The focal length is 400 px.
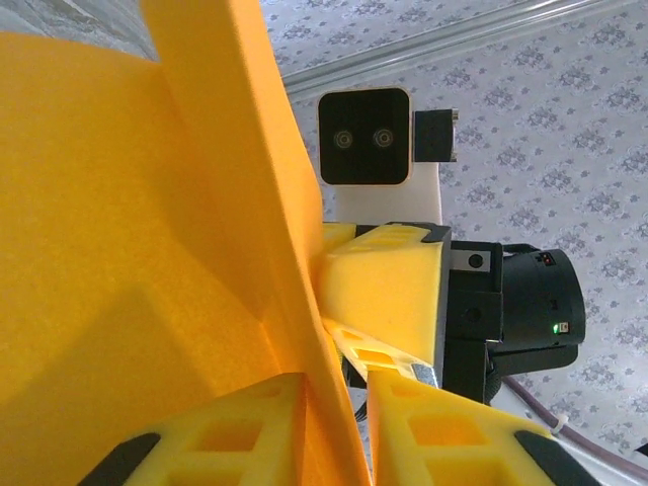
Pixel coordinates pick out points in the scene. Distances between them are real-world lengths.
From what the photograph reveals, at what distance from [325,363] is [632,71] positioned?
0.807 meters

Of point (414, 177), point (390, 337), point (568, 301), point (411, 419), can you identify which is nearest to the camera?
point (411, 419)

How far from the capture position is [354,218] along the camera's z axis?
7.56 inches

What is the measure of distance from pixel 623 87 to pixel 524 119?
149 mm

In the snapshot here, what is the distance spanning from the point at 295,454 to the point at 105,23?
0.443m

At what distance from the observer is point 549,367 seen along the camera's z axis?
0.237 m

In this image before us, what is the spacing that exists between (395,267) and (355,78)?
77.0cm

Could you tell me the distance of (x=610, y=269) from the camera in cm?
61.1

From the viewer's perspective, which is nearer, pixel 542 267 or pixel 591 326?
pixel 542 267

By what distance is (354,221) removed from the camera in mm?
192

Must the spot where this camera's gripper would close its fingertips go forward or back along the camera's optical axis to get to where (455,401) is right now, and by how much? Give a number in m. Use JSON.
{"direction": "back", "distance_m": 0.020}

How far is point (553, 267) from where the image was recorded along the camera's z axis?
22.0 centimetres

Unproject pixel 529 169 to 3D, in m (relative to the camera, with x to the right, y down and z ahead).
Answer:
(0.353, -0.131, 0.697)

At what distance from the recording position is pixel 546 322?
0.710 ft

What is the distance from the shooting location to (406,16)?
0.679 metres

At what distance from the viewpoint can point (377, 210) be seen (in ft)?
0.620

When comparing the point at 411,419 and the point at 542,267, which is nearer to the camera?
the point at 411,419

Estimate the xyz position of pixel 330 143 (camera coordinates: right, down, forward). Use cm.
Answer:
(0.1, -4.6, 18.0)

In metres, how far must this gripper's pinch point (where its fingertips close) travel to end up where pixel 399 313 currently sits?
0.025

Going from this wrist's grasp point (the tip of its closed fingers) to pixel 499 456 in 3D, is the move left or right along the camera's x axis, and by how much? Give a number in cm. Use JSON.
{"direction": "right", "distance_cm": 2.3}

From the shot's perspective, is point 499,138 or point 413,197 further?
point 499,138

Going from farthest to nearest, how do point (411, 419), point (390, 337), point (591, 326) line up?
point (591, 326) → point (390, 337) → point (411, 419)

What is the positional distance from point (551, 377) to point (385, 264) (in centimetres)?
66.2

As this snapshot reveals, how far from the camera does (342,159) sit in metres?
0.181

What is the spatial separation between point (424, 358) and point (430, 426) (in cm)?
3.3

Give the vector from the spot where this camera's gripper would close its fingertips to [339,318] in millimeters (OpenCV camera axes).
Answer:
(1, -17, 1)

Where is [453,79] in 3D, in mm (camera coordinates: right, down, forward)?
(235, -311, 749)
